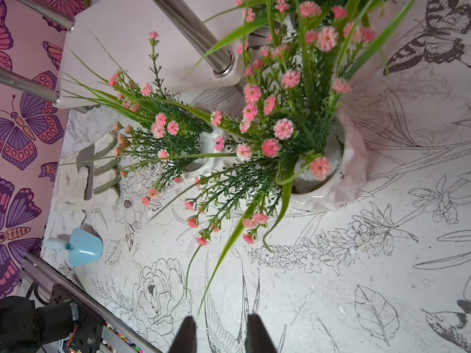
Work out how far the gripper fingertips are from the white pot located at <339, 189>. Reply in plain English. The gap between the jaw tips and the white pot located at <339, 189> is about 0.159 m.
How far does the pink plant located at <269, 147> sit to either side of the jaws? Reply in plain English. With respect to the gripper tips, the lateral displacement of the pink plant located at <269, 147> is 0.029 m right.
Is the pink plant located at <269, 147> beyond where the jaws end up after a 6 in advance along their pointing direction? no
